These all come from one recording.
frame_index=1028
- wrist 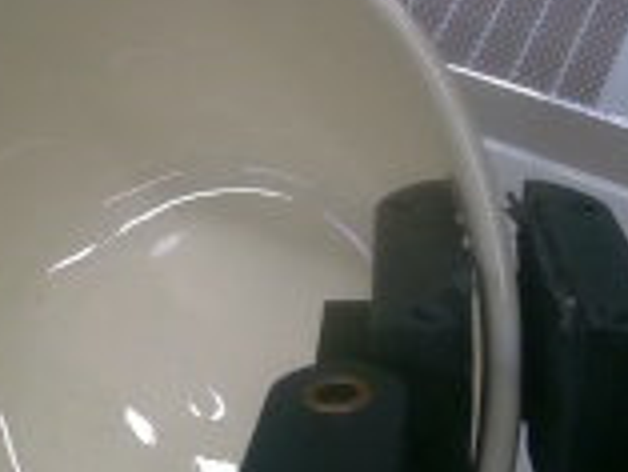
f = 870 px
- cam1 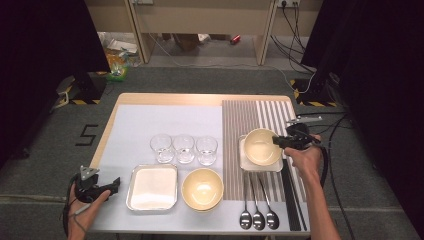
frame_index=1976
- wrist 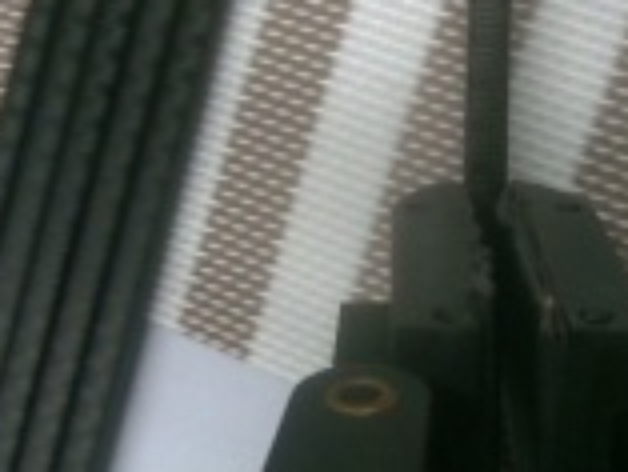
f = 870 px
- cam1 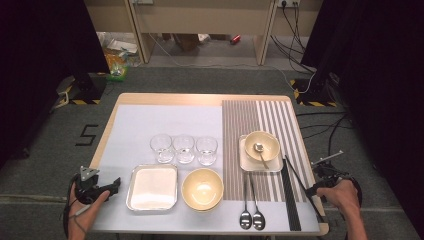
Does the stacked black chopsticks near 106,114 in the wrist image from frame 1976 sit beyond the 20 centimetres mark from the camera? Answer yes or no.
no
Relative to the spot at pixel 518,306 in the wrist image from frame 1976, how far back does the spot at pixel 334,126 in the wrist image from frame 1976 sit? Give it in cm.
3.4
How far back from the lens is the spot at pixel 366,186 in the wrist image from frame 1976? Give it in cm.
11.6
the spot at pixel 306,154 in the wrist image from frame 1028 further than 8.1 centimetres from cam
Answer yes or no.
yes
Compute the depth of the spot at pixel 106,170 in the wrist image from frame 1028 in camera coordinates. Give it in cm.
15.8
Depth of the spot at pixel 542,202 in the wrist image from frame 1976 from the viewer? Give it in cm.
9.8
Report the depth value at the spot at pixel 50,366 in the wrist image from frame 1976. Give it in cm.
13.2
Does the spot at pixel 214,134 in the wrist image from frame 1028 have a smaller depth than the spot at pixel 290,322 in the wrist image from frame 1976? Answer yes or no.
no
